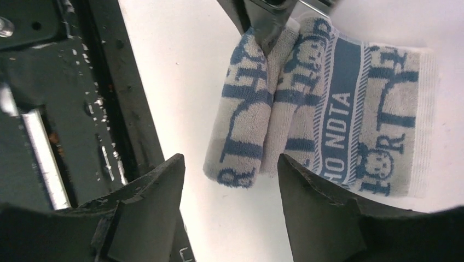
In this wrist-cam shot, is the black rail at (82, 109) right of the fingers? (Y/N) N
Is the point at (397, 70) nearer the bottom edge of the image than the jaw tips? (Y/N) N.
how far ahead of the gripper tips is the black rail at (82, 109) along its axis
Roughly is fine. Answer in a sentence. Only counting the approach direction, the black rail at (82, 109) is forward of the fingertip plane by 5 cm.
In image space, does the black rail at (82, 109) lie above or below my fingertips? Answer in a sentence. The black rail at (82, 109) appears above the fingertips in the image.
